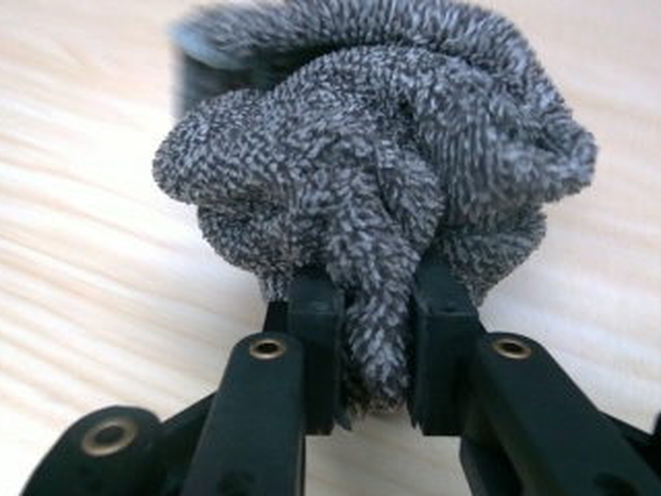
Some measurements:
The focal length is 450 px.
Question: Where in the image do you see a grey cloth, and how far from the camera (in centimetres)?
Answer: (372, 187), 8.0 cm

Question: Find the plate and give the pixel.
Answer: no plate in this image

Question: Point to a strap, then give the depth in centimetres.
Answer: can't see any strap

